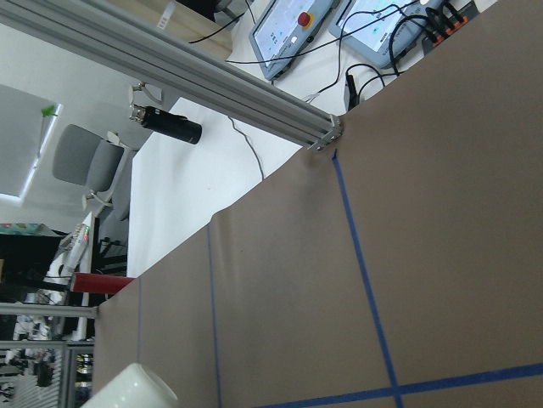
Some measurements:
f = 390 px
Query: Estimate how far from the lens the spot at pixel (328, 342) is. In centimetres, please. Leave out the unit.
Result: 56.8
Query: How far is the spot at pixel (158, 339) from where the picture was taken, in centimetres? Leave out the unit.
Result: 100.3
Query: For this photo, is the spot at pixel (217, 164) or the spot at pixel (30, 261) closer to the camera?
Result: spot at pixel (217, 164)
